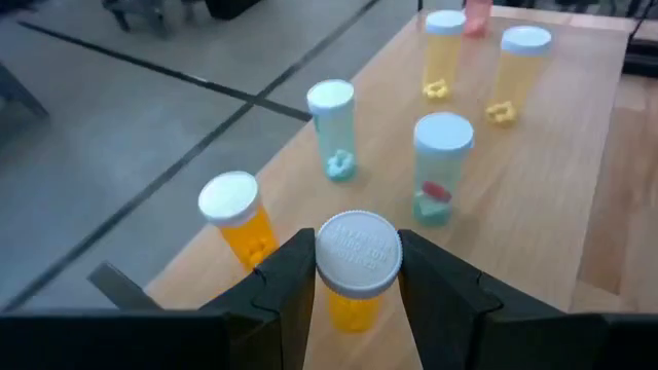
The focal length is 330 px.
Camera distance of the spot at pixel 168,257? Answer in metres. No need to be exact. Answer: 1.40 metres
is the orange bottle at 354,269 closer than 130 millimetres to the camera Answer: yes
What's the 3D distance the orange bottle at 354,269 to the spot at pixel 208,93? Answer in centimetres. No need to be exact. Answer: 231 centimetres
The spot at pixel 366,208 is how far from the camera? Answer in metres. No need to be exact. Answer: 0.21 metres
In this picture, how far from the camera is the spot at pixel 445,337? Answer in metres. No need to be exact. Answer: 0.07 metres
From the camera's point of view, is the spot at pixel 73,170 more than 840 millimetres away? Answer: yes
